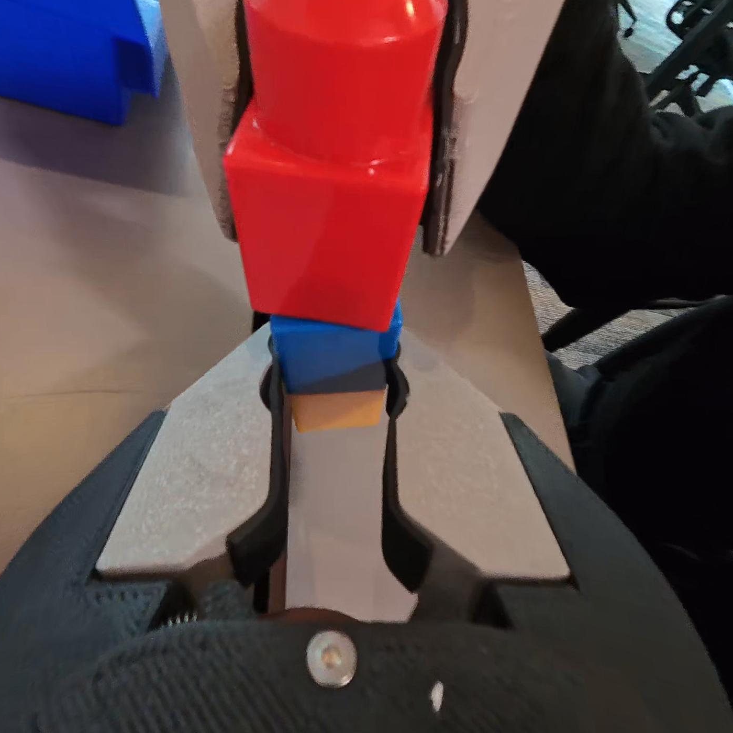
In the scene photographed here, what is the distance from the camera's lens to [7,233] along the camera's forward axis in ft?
0.56

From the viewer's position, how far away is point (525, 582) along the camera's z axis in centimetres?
6.4

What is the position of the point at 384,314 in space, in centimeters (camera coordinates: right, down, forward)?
(0.3, -1.1, 9.0)

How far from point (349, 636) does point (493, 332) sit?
0.23 m

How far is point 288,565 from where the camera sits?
16.2cm

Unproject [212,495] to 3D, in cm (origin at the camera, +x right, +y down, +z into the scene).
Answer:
(-2.8, 2.3, 7.2)

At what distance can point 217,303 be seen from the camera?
0.644ft

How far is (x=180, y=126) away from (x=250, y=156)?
8.67 inches

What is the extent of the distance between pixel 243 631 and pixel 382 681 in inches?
0.69

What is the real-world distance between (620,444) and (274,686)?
1.346ft

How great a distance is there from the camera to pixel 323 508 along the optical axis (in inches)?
6.95

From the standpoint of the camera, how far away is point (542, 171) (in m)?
0.26

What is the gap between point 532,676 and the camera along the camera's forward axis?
0.165 ft

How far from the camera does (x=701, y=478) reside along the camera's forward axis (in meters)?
0.32

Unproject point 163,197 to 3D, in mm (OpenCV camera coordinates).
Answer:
(-106, -87, 209)

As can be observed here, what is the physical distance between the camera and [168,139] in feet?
0.74
